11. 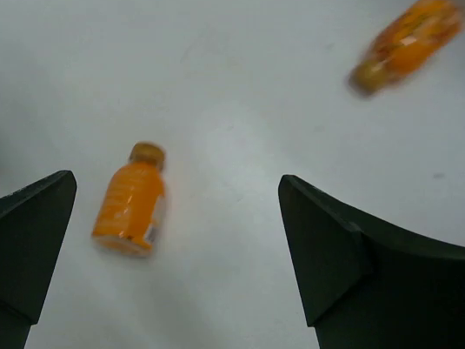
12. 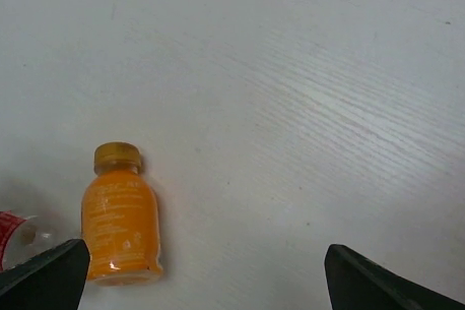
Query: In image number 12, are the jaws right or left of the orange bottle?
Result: Right.
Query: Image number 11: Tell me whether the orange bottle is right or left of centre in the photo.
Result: Left.
